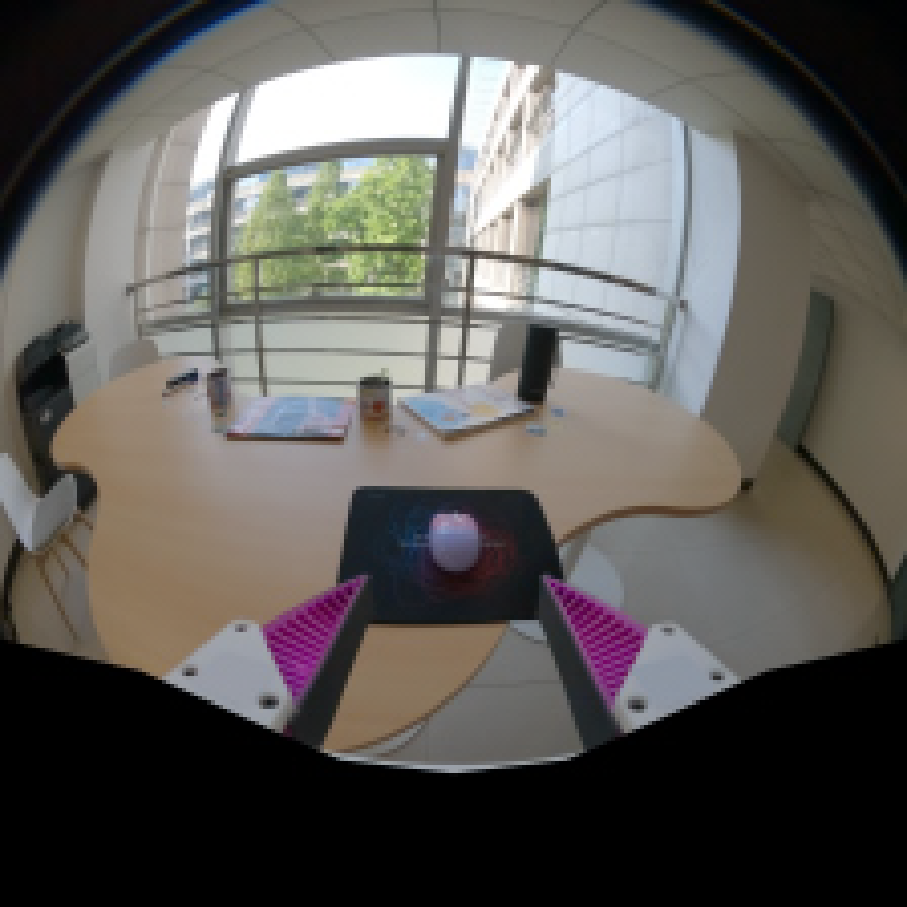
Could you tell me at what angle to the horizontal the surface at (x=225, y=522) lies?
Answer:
0°
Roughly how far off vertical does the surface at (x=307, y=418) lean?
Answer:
89°
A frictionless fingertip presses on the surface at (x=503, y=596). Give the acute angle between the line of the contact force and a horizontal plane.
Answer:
90°
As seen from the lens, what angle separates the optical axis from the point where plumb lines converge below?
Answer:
58°
